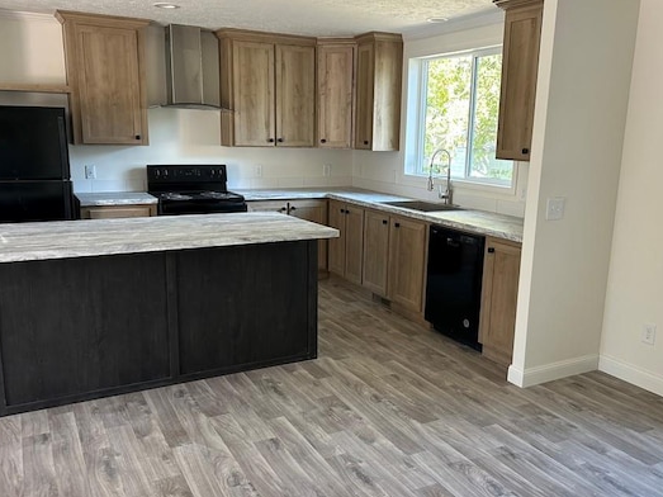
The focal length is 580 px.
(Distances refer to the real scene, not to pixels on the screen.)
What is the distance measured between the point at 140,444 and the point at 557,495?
1.88 m

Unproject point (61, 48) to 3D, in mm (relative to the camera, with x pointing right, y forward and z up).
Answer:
(-2224, 4880, 1647)

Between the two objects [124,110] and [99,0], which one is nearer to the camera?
[99,0]

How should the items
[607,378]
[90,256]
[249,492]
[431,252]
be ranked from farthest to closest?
[431,252], [607,378], [90,256], [249,492]

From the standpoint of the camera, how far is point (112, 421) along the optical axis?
117 inches

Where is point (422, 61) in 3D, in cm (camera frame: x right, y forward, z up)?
(84, 531, 172)

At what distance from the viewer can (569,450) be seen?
273cm

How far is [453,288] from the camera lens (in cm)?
404

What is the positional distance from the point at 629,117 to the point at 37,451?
3617 millimetres

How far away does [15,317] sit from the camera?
2.97m

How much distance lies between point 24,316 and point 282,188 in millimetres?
3361

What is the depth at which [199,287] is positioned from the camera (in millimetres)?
3363

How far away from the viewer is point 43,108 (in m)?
4.29

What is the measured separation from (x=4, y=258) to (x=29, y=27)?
2.85m

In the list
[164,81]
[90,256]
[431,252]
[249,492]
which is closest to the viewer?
[249,492]

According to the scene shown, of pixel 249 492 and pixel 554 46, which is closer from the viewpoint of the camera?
pixel 249 492

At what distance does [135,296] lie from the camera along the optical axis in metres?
3.21

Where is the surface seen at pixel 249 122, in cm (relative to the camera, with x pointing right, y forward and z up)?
(-78, 553, 119)

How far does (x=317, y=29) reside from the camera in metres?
5.16

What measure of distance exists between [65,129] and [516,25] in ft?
10.8

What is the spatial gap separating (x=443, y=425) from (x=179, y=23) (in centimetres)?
394

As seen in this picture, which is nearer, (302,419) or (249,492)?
(249,492)

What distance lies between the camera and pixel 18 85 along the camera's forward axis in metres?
4.48
